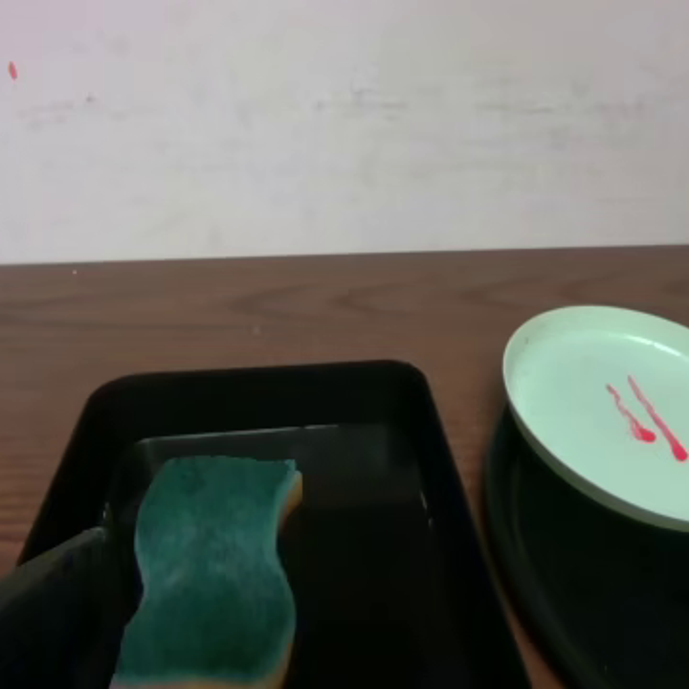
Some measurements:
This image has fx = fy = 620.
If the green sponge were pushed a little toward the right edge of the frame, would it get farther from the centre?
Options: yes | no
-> no
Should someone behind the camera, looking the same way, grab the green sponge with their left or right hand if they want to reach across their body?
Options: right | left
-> right
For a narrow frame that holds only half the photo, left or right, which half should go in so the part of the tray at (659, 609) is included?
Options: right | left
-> right
